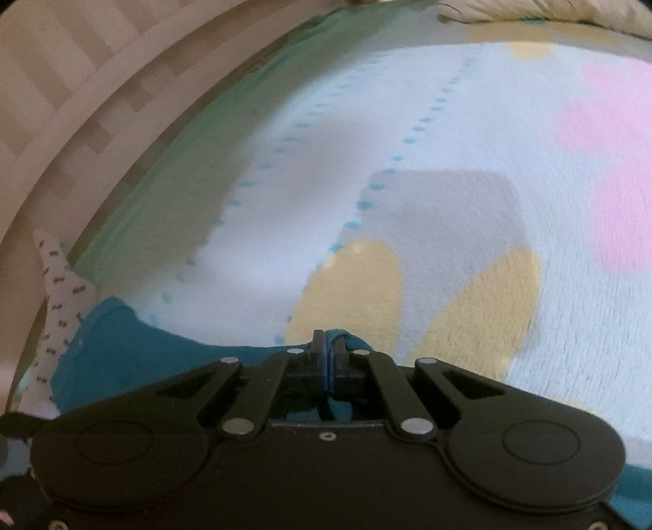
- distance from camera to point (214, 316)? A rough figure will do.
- 24 cm.
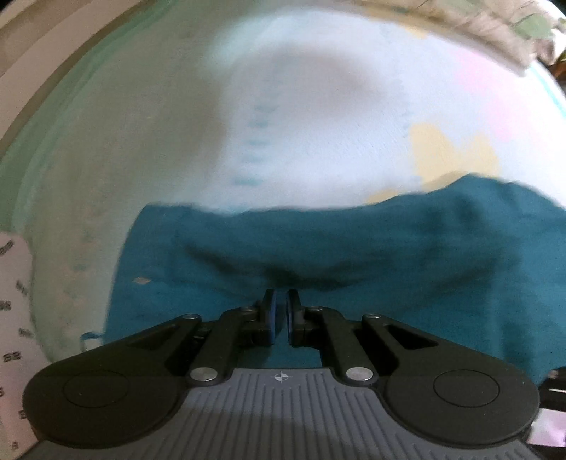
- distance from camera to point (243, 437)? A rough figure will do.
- 4 cm.
